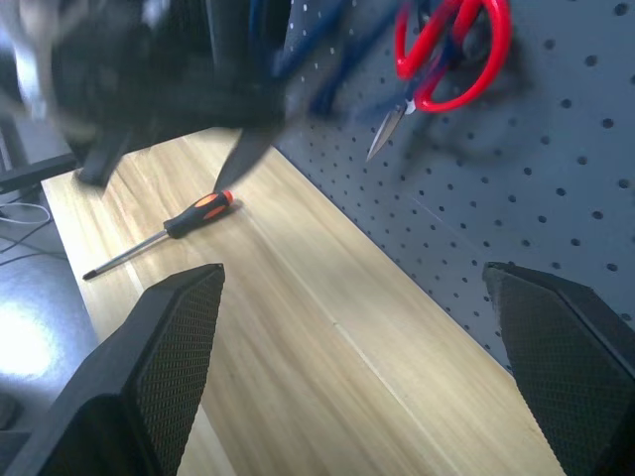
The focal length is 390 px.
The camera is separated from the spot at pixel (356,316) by 14.8 inches.
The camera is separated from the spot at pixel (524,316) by 3.3 inches.
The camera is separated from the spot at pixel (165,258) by 16.4 inches.
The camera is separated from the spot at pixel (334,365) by 13.5 inches.
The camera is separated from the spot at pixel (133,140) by 7.5 inches.
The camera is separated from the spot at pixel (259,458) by 11.4 inches.
